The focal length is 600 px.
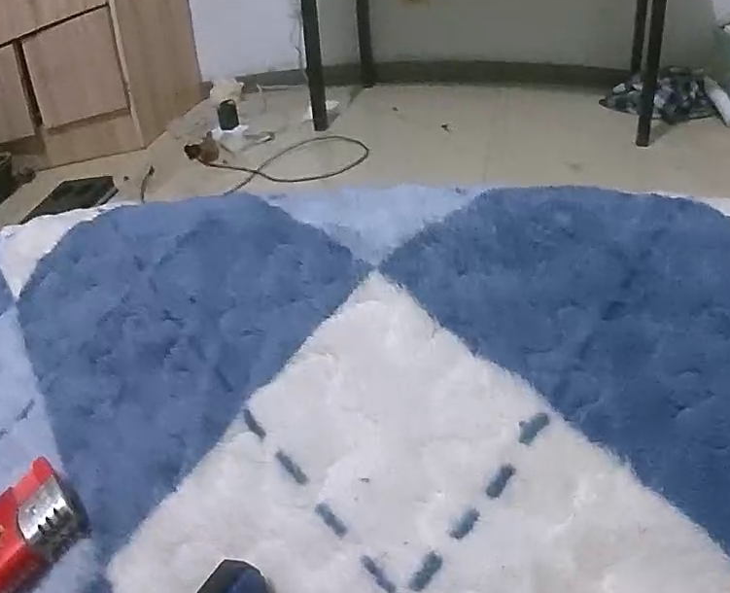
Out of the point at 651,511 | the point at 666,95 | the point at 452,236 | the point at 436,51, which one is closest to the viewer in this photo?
the point at 651,511

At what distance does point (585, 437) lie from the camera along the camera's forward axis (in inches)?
4.21

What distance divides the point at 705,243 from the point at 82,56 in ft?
5.802

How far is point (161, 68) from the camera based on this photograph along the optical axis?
1684 millimetres

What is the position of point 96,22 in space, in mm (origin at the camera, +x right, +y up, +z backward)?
(-776, 759, -1425)

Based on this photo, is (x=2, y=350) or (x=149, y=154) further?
(x=149, y=154)

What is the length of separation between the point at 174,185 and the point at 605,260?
53.90 inches

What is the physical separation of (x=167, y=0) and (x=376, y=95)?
74.0cm

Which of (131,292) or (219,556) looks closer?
(219,556)

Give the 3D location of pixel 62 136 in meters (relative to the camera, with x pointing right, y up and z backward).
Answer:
(-0.959, 0.513, -1.662)

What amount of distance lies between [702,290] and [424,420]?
7.6 centimetres

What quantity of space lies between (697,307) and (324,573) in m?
0.102

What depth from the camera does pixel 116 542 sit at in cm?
11.3

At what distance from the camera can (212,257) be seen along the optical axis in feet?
0.574

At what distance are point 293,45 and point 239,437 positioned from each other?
1861 millimetres

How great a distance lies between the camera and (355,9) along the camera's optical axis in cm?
166.4

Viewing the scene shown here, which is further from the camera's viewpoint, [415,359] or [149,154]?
[149,154]

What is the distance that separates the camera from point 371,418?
0.122 m

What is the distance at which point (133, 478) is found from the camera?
125 mm

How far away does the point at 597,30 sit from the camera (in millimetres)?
1520

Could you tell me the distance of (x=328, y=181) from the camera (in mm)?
1257

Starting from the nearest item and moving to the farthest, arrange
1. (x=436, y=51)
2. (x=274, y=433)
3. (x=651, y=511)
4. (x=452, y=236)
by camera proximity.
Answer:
(x=651, y=511) → (x=274, y=433) → (x=452, y=236) → (x=436, y=51)

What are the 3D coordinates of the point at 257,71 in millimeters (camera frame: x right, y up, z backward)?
(-380, 731, -1860)
